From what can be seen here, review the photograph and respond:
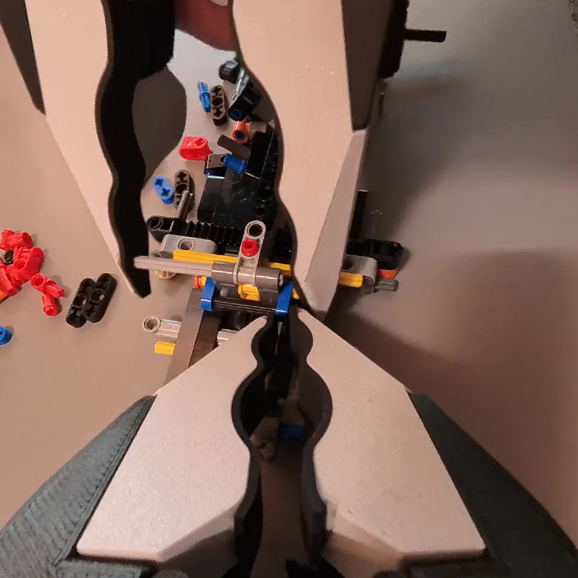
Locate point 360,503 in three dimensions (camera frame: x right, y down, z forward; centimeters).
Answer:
(1.2, 3.6, 6.5)

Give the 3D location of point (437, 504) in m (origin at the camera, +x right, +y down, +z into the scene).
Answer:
(0.025, 0.036, 0.065)

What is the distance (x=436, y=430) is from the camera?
8.2 cm

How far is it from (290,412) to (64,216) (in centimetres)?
15.7

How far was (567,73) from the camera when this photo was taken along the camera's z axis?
207 mm

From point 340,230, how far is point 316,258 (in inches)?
0.41

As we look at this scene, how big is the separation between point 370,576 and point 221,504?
27 millimetres

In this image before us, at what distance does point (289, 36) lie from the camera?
10.5 cm

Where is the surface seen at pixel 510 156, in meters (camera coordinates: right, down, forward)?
(0.095, -0.055, 0.192)

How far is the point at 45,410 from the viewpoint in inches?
6.71

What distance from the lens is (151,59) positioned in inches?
5.50

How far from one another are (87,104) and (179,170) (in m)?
0.087

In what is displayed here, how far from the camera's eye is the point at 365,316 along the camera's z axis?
16.8 cm

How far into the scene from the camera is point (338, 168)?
115 millimetres

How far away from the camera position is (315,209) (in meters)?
0.121

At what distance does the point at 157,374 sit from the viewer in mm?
170

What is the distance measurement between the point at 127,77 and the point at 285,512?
0.146 m
